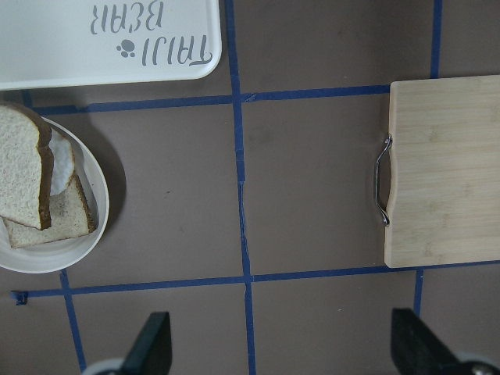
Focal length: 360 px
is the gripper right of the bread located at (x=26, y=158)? Yes.
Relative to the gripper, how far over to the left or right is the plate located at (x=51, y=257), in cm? Left: 26.7 centimetres.
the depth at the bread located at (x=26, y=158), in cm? Around 39.0 centimetres.
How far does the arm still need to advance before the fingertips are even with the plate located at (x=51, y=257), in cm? Around 29.4 centimetres.
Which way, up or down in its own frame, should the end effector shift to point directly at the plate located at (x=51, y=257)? Down.
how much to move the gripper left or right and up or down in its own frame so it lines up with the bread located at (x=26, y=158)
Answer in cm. Left: 25.5 centimetres, up: 6.3 centimetres.
